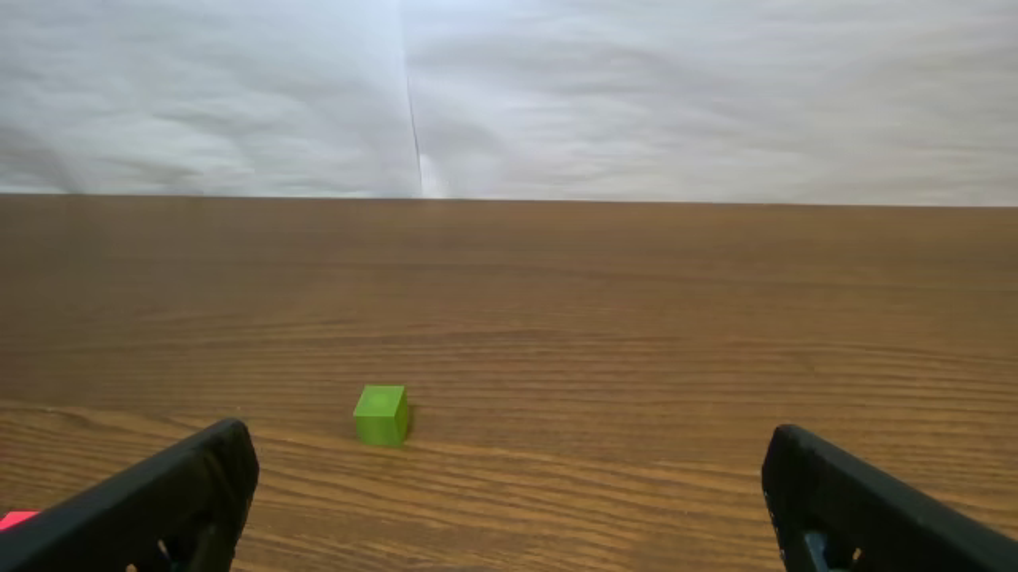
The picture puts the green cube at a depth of 32 centimetres.
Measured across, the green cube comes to 3 centimetres.
